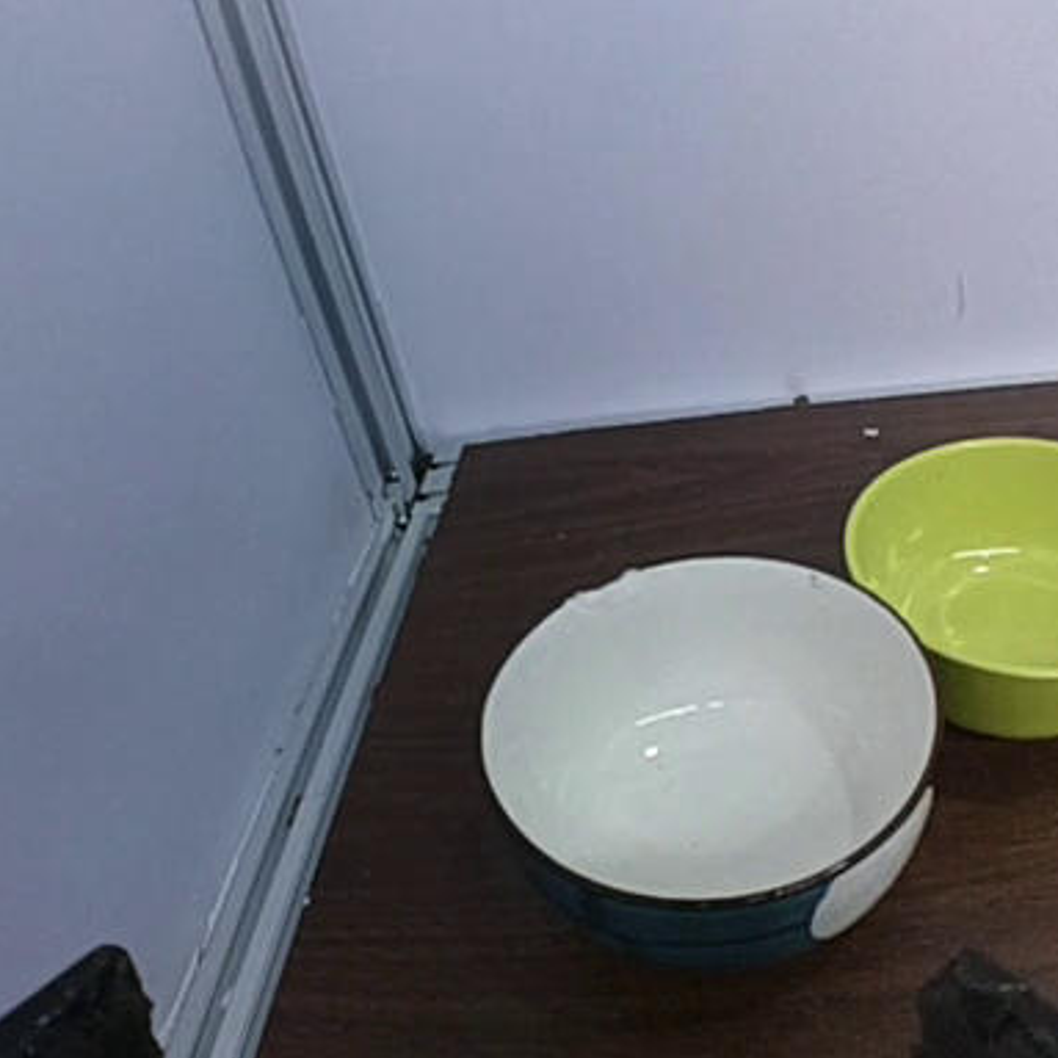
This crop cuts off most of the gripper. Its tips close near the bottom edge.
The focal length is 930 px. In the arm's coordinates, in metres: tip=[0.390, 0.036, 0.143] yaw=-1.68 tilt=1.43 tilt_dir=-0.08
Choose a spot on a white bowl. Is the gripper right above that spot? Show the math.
White bowl: pixel (714, 727)
Going straight down, the gripper lands: below the image
Offset right in the image ≈ 0.030 m
Offset up in the image ≈ 0.137 m
Image right, in the arm's axes = (cos(yaw), sin(yaw)) = (cos(-1.68), sin(-1.68)) = (-0.109, -0.994)
Image up, in the arm's axes = (-sin(yaw), cos(yaw)) = (0.994, -0.109)
Move = offset right × image right + offset up × image up = 0.030 × (-0.109, -0.994) + 0.137 × (0.994, -0.109) = (0.133, -0.045) m
Goal = tip + move = (0.390, 0.036) + (0.133, -0.045) = (0.523, -0.009) m
Distance to move = √(0.133² + (-0.045)²) = 0.140 m
Lined up (within 0.02 m)? 0.140 ≥ 0.02, so no
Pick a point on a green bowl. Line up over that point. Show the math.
Green bowl: pixel (1045, 573)
Going straight down, the gripper lands: below the image
Offset right in the image ≈ 0.157 m
Offset up in the image ≈ 0.184 m
Image right, in the arm's axes = (cos(yaw), sin(yaw)) = (cos(-1.68), sin(-1.68)) = (-0.109, -0.994)
Image up, in the arm's axes = (-sin(yaw), cos(yaw)) = (0.994, -0.109)
Move = offset right × image right + offset up × image up = 0.157 × (-0.109, -0.994) + 0.184 × (0.994, -0.109) = (0.166, -0.176) m
Goal = tip + move = (0.390, 0.036) + (0.166, -0.176) = (0.556, -0.140) m
Distance to move = √(0.166² + (-0.176)²) = 0.242 m
Lined up before moving (within 0.02 m)? 0.242 ≥ 0.02, so no
